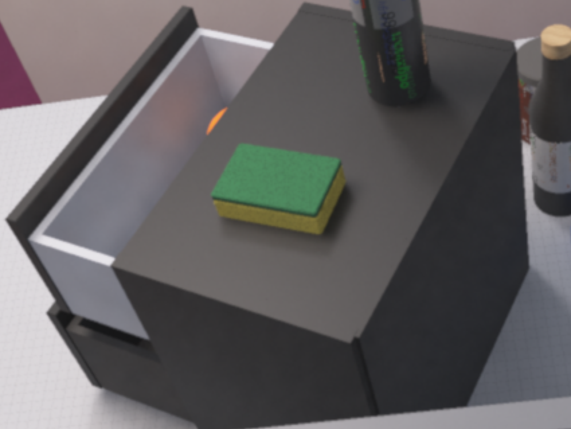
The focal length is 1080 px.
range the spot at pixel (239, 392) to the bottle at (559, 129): 415 millimetres
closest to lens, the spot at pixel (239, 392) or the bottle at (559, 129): the spot at pixel (239, 392)
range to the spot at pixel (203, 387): 926 millimetres
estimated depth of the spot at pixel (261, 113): 903 millimetres
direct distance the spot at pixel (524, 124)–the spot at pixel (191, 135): 383 millimetres
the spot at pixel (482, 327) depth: 1012 millimetres
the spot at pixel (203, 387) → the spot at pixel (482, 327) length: 272 millimetres
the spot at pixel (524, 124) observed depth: 1203 millimetres
